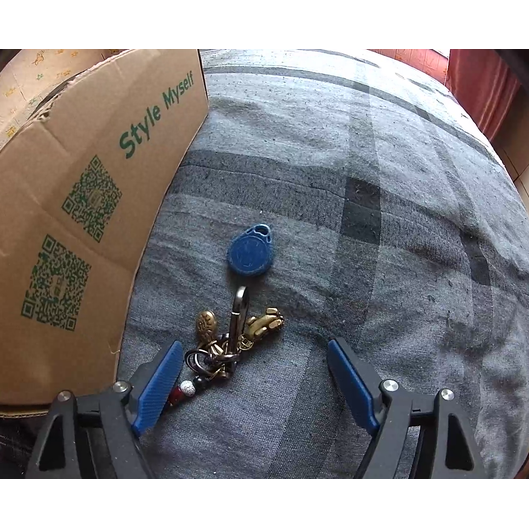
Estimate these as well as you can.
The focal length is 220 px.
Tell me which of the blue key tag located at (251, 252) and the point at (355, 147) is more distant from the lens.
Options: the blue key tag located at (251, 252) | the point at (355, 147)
the point at (355, 147)
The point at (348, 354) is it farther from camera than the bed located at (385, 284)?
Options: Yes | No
No
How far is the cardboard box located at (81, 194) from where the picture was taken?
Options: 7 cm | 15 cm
7 cm
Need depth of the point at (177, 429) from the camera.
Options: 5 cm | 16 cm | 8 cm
8 cm
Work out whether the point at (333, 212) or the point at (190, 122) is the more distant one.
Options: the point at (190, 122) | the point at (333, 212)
the point at (190, 122)
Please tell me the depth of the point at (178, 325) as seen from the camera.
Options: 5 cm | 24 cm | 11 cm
11 cm
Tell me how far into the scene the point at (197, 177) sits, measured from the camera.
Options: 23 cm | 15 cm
15 cm
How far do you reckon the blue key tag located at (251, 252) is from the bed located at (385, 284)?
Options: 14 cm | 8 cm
8 cm
